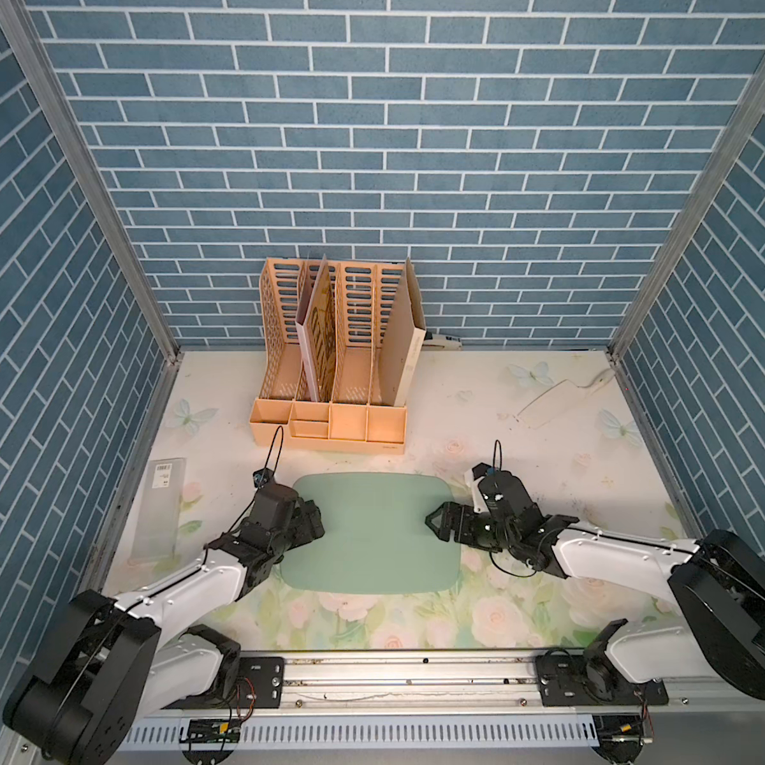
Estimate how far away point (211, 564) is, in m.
0.593
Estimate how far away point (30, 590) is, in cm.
76.4
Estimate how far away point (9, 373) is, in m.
0.722
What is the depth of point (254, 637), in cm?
80.2
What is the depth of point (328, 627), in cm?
81.2
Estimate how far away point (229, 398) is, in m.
1.148
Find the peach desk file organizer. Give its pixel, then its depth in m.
(336, 359), 1.061 m
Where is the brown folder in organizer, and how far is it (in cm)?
(317, 355), 95.6 cm
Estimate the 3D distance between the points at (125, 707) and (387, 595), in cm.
48.8
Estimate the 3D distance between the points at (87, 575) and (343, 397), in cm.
63.1
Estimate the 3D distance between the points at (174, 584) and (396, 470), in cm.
55.5
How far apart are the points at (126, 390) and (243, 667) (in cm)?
64.4
